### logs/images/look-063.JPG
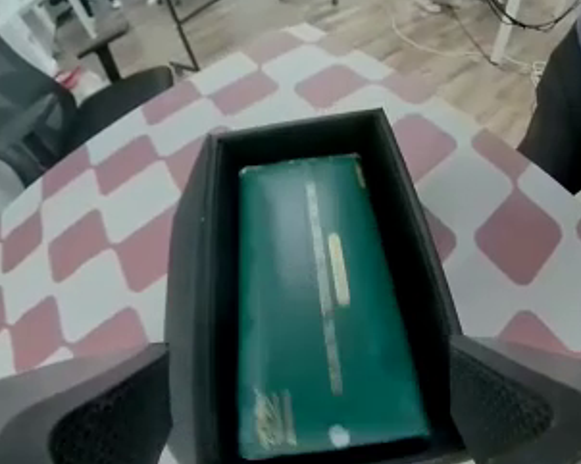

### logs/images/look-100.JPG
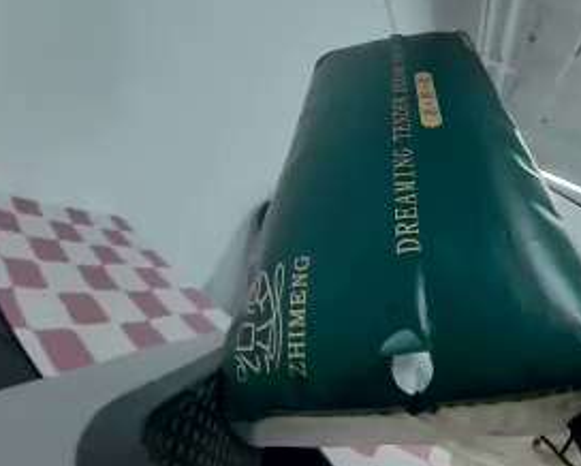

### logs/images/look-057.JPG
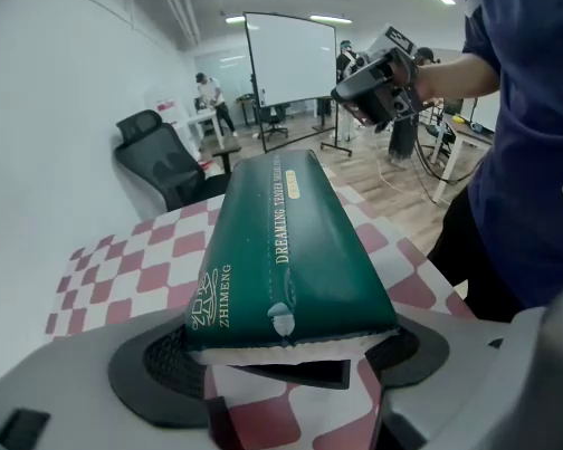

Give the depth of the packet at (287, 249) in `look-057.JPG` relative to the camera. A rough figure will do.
around 10 centimetres

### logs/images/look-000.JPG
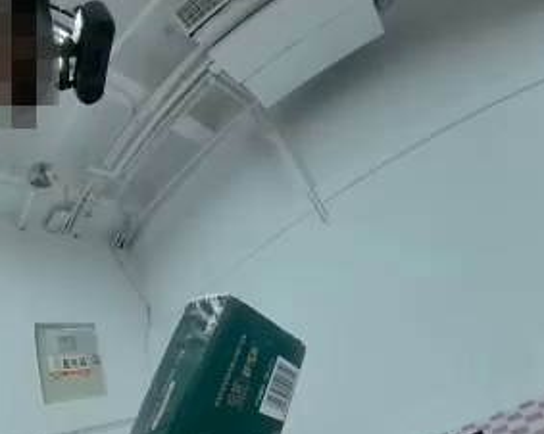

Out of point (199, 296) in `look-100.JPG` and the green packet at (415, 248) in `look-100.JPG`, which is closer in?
the green packet at (415, 248) in `look-100.JPG`

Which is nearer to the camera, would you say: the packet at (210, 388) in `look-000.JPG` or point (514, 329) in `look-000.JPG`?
the packet at (210, 388) in `look-000.JPG`

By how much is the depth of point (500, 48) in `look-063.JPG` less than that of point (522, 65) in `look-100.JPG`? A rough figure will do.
164 centimetres

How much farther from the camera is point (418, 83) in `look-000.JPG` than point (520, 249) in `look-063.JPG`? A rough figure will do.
141 centimetres

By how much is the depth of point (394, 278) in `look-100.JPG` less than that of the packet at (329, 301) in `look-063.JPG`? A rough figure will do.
5 centimetres

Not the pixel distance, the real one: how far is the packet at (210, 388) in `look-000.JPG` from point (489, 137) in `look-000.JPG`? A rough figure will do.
around 163 centimetres

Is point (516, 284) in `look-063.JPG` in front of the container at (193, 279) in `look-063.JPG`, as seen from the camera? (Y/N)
N

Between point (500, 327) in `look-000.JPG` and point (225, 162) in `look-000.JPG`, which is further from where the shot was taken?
point (225, 162) in `look-000.JPG`

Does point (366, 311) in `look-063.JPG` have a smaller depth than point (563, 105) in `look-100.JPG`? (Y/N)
Y

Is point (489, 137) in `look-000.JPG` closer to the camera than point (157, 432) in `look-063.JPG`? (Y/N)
N

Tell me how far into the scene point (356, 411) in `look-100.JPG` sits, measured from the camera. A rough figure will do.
around 8 centimetres

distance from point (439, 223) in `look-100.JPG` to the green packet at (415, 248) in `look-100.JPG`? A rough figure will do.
around 1 centimetre

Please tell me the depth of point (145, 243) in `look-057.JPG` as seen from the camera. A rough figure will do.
around 37 centimetres

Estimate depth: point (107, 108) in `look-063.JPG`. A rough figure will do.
around 95 centimetres

